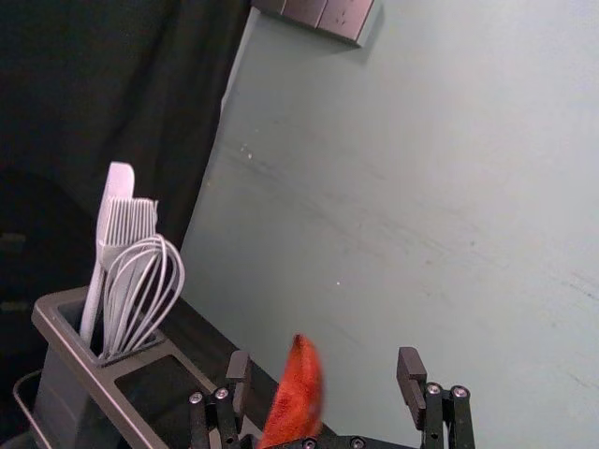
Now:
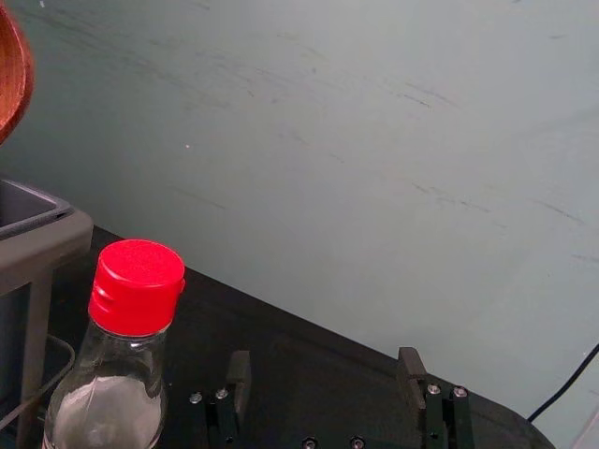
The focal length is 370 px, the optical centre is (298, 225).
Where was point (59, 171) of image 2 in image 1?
[226, 278]
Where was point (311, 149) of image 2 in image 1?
[458, 313]
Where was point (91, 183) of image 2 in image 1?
[249, 294]
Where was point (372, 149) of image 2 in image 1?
[526, 328]
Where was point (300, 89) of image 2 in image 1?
[456, 257]
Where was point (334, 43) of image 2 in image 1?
[497, 223]
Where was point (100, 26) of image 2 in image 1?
[288, 177]
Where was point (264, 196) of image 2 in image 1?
[402, 345]
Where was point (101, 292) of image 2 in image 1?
out of view
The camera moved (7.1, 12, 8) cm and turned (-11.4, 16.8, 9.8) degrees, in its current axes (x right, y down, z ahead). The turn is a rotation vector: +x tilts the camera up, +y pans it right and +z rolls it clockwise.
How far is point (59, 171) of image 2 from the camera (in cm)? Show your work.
Match in image 1: (226, 278)
Lens distortion: small
Without the rotation = (226, 278) rotated by (11.4, -16.8, -9.8) degrees = (110, 228)
Parallax in y = 228 - 171 = 57 px
Pixels from centre = 228 - 225 = 3 px
Depth = (focal length × move down - pixels from centre × move ahead) / parallax = (370 × 12 - 3 × 8) / 57 = (4440 - 24) / 57 = 4416 / 57 = 77.5 cm
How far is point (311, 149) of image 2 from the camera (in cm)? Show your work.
Match in image 1: (458, 313)
Lens distortion: small
Without the rotation = (458, 313) rotated by (11.4, -16.8, -9.8) degrees = (344, 217)
Parallax in y = 217 - 149 = 68 px
Pixels from centre = 217 - 225 = -8 px
Depth = (focal length × move down - pixels from centre × move ahead) / parallax = (370 × 12 - (-8) × 8) / 68 = (4440 - (-64)) / 68 = 4504 / 68 = 66.2 cm
